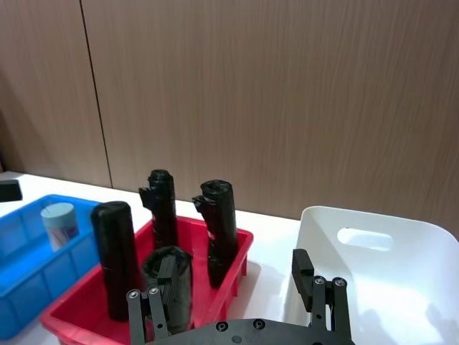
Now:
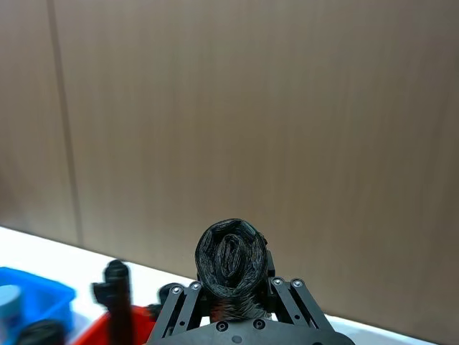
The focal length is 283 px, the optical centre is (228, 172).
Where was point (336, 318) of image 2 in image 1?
[351, 229]
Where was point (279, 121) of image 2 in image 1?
[297, 44]
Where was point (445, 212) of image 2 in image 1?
[453, 118]
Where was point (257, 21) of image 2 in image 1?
out of view
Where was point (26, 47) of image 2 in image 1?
out of view
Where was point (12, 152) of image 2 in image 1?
[42, 100]
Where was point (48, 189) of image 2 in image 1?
[78, 134]
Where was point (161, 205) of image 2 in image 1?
[186, 139]
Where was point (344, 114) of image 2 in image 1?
[359, 31]
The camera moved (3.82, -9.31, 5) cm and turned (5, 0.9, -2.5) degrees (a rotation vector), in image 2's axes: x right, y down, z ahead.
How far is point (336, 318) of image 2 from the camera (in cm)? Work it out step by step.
In image 1: (351, 229)
Lens distortion: small
Corrected for the turn = (351, 229) rotated by (-5, -0.9, 2.5) degrees = (345, 260)
Shift in y = 260 − 318 = -58 px
Pixels from centre = 260 − 172 = 88 px
Depth = (focal length × move down − pixels from centre × move ahead) / shift = (283 × (-9.31) − 88 × 5) / (-58) = (-2634.73 − 440) / (-58) = -3074.73 / (-58) = 53.0 cm
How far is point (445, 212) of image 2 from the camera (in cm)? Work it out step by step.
In image 1: (453, 118)
Lens distortion: small
Corrected for the turn = (453, 118) rotated by (-5, -0.9, 2.5) degrees = (445, 153)
Shift in y = 153 − 212 = -59 px
Pixels from centre = 153 − 172 = -19 px
Depth = (focal length × move down − pixels from centre × move ahead) / shift = (283 × (-9.31) − (-19) × 5) / (-59) = (-2634.73 − (-95)) / (-59) = -2539.73 / (-59) = 43.0 cm
